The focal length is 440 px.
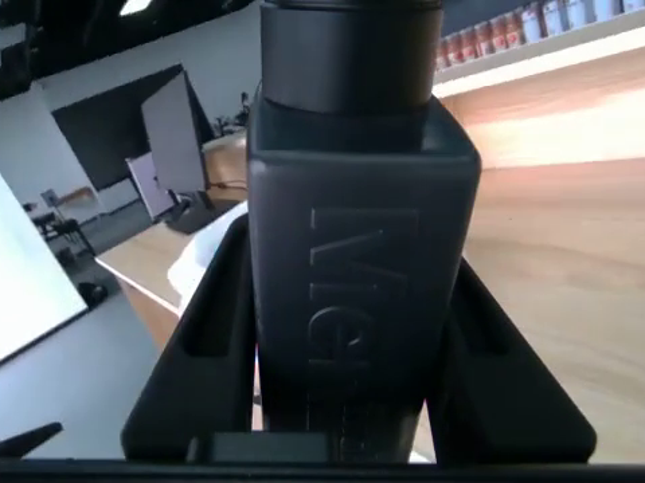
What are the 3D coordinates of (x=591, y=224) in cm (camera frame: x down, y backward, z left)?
(-1.8, -47.0, -28.1)

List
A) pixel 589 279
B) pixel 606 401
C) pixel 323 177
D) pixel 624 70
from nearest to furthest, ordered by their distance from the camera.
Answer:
1. pixel 323 177
2. pixel 606 401
3. pixel 589 279
4. pixel 624 70

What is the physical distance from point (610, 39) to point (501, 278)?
28.0cm

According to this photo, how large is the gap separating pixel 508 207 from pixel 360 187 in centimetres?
56.6

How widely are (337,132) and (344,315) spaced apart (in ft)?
0.105

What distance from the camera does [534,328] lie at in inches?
14.51

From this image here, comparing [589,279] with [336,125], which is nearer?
[336,125]

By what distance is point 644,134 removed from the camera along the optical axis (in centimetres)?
56.1

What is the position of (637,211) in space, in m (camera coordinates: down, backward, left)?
(-0.031, -0.460, -0.320)

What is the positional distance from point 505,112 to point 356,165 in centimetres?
70.4

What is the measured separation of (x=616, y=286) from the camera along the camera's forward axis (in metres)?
0.374

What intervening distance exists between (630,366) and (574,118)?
42.2cm

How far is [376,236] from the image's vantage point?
7.0cm

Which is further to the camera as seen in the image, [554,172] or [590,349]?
[554,172]

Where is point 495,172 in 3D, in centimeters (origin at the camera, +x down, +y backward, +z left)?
(-11.0, -70.9, -27.4)

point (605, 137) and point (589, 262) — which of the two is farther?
point (605, 137)

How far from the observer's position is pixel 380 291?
7.5 cm

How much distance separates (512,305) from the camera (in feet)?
1.328

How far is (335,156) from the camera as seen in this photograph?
0.064 metres

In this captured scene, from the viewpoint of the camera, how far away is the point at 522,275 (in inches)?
17.32

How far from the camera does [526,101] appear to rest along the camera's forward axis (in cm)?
65.0

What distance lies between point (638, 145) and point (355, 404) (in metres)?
0.641

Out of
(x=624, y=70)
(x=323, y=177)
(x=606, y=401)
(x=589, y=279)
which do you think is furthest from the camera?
(x=624, y=70)
